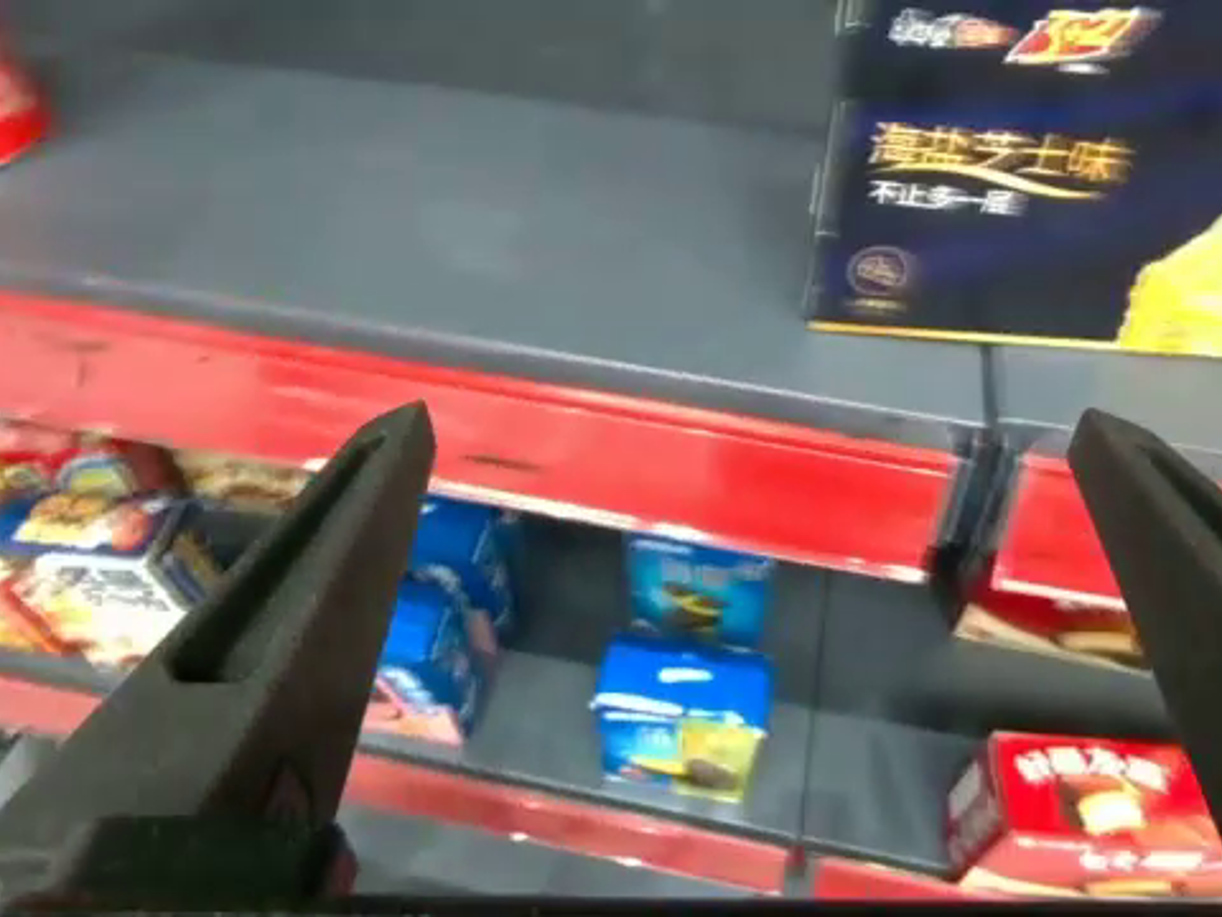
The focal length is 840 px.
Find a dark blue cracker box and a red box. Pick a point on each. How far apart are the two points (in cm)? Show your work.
Dark blue cracker box: pixel (683, 696), depth ≈ 46.5 cm
Red box: pixel (1078, 818), depth ≈ 44.9 cm
Difference across the image ≈ 22.3 cm
Depth difference = 46.5 − 44.9 = 1.6 cm
Total distance = √(difference across the image² + depth difference²) = √(22.3² + 1.6²) = 22.4 cm
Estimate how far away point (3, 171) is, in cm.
29.0
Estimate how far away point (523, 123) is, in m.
0.319
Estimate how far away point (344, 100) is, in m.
0.327
